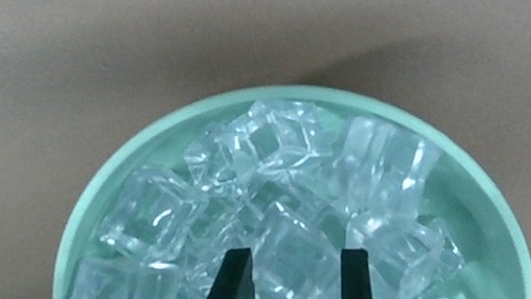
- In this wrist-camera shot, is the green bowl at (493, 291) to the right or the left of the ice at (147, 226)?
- right
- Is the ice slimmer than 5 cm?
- yes
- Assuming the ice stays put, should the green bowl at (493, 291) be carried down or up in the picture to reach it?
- up
